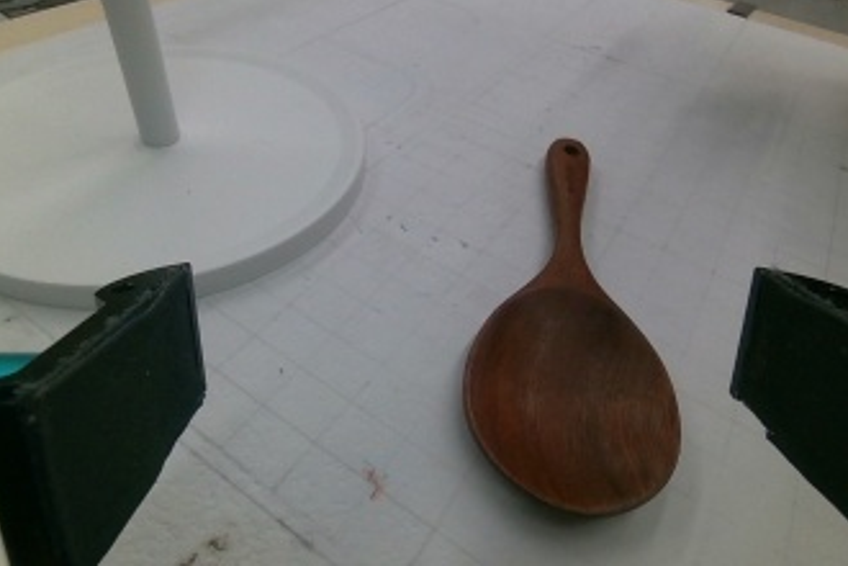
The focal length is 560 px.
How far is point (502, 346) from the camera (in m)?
0.21
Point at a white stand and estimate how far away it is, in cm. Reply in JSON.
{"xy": [60, 204], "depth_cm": 24.2}
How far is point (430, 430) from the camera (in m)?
0.19
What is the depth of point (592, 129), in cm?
35.1
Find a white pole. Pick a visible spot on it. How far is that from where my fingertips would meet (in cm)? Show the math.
Where the fingertips would meet: at (458, 294), depth ≈ 11.4 cm
White pole: at (160, 132), depth ≈ 27.4 cm
Forward = object depth - fingertip depth = 27.4 - 11.4 = 16.0 cm
Right of the fingertips ≈ -13.3 cm
Down from the fingertips ≈ -6.9 cm
Straight-line distance = √(forward² + right² + down²) = √(16.0² + (-13.3)² + (-6.9)²) = 21.9 cm
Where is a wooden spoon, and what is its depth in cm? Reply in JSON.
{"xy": [571, 412], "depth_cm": 19.1}
